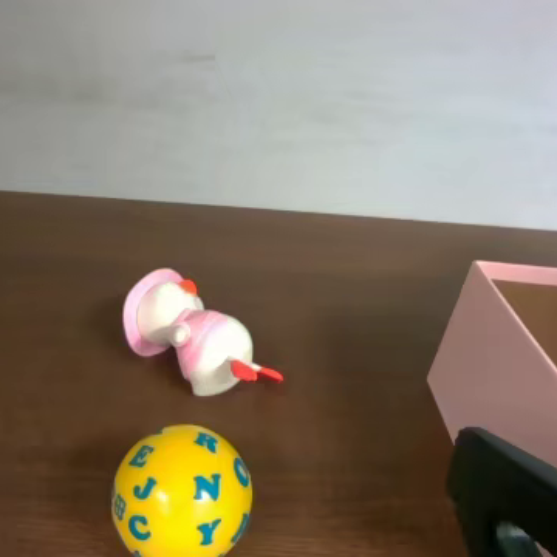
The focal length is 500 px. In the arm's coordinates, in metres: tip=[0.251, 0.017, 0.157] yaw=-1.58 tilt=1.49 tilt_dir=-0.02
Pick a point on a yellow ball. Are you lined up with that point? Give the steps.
Yellow ball: pixel (181, 489)
Where the gripper would land, going straight down: below the image
Offset right in the image ~ -0.006 m
Offset up in the image ~ 0.078 m
Image right, in the arm's axes = (cos(yaw), sin(yaw)) = (cos(-1.58), sin(-1.58)) = (-0.009, -1.000)
Image up, in the arm's axes = (-sin(yaw), cos(yaw)) = (1.000, -0.009)
Move = offset right * image right + offset up * image up = -0.006 * (-0.009, -1.000) + 0.078 * (1.000, -0.009) = (0.078, 0.005) m
New position = tip + move = (0.251, 0.017) + (0.078, 0.005) = (0.329, 0.022) m
Distance to move = sqrt(0.078**2 + 0.005**2) = 0.078 m
Lined up (within 0.02 m)? 0.078 >= 0.02, so no
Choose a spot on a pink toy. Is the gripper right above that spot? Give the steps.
Pink toy: pixel (169, 319)
Where the gripper would land, going straight down: below the image
Offset right in the image ~ -0.023 m
Offset up in the image ~ 0.221 m
Image right, in the arm's axes = (cos(yaw), sin(yaw)) = (cos(-1.58), sin(-1.58)) = (-0.009, -1.000)
Image up, in the arm's axes = (-sin(yaw), cos(yaw)) = (1.000, -0.009)
Move = offset right * image right + offset up * image up = -0.023 * (-0.009, -1.000) + 0.221 * (1.000, -0.009) = (0.221, 0.021) m
New position = tip + move = (0.251, 0.017) + (0.221, 0.021) = (0.472, 0.038) m
Distance to move = sqrt(0.221**2 + 0.021**2) = 0.222 m
Lined up (within 0.02 m)? 0.222 >= 0.02, so no
